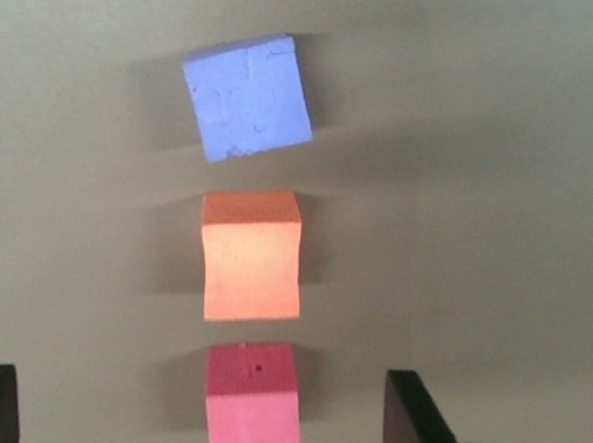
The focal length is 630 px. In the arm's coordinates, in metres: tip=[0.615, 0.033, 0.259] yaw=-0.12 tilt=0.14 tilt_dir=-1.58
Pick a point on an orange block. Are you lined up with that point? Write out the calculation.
Orange block: at (248, 228)
Spot straight below the gripper: (219, 173)
Offset right in the picture ≈ 0.018 m
Offset up in the picture ≈ -0.020 m
Picture right, in the arm's axes = (cos(yaw), sin(yaw)) = (cos(-0.12), sin(-0.12)) = (0.993, -0.120)
Picture up, in the arm's axes = (-sin(yaw), cos(yaw)) = (0.120, 0.993)
Move = offset right × picture right + offset up × picture up = 0.018 × (0.993, -0.120) + (-0.020) × (0.120, 0.993) = (0.015, -0.022) m
New position = tip + move = (0.615, 0.033) + (0.015, -0.022) = (0.630, 0.011) m
Length of the move = √(0.015² + (-0.022)²) = 0.027 m
Lined up (within 0.02 m)? 0.027 ≥ 0.02, so no
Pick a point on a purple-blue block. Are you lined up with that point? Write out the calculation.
Purple-blue block: at (245, 84)
Spot straight below the gripper: (219, 173)
Offset right in the picture ≈ 0.017 m
Offset up in the picture ≈ 0.066 m
Picture right, in the arm's axes = (cos(yaw), sin(yaw)) = (cos(-0.12), sin(-0.12)) = (0.993, -0.120)
Picture up, in the arm's axes = (-sin(yaw), cos(yaw)) = (0.120, 0.993)
Move = offset right × picture right + offset up × picture up = 0.017 × (0.993, -0.120) + 0.066 × (0.120, 0.993) = (0.025, 0.063) m
New position = tip + move = (0.615, 0.033) + (0.025, 0.063) = (0.640, 0.096) m
Length of the move = √(0.025² + 0.063²) = 0.068 m
Lined up (within 0.02 m)? 0.068 ≥ 0.02, so no
